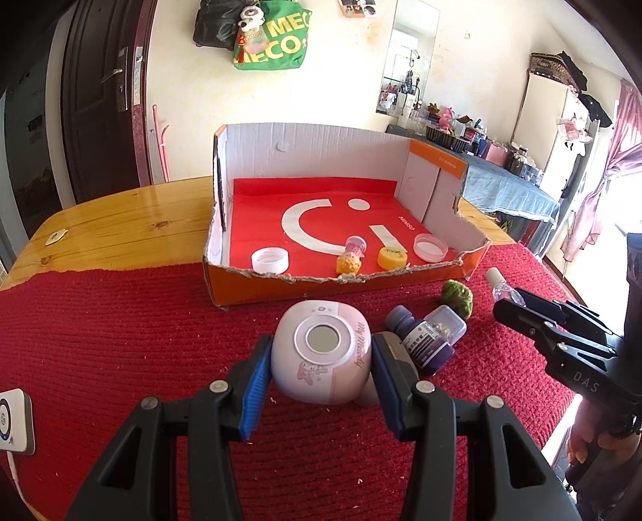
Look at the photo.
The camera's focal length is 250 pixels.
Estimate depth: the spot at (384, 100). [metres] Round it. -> 1.02 metres
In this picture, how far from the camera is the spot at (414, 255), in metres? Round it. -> 0.24 metres
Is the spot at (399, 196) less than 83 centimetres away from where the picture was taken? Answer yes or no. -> yes
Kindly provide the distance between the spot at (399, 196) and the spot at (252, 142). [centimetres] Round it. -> 23 centimetres
